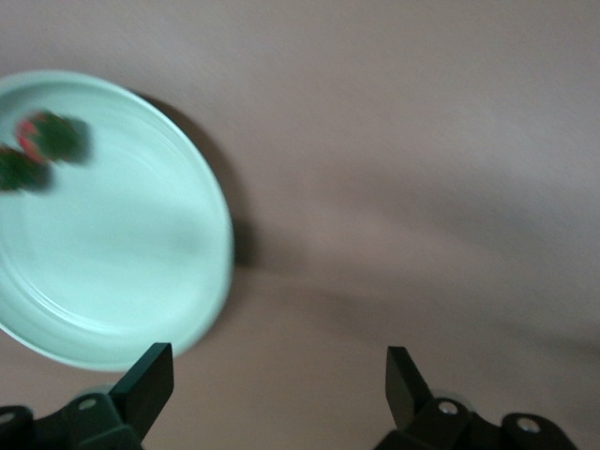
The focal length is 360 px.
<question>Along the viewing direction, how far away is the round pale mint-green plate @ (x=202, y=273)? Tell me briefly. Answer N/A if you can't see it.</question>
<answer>Approximately 250 mm.</answer>
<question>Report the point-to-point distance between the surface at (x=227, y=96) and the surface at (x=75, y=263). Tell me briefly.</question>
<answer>About 163 mm, straight-line.</answer>
